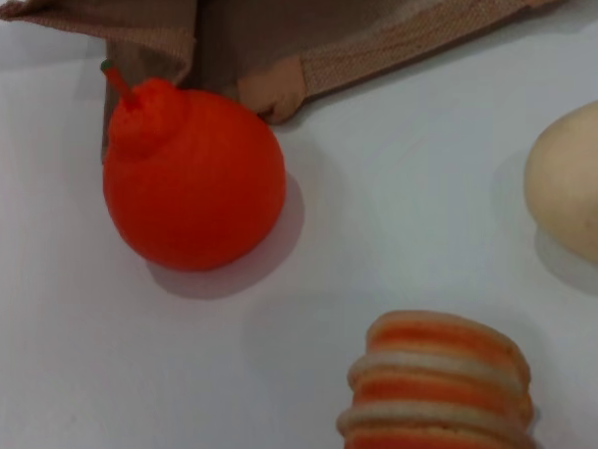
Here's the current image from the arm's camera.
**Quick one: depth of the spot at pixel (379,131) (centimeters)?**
31 cm.

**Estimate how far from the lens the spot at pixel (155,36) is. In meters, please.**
0.32 m.

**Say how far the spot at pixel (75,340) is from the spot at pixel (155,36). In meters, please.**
0.16 m.

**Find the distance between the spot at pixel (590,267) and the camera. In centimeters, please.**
25 cm.

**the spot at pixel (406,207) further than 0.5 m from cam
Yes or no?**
No.

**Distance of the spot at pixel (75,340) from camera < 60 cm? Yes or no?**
Yes.

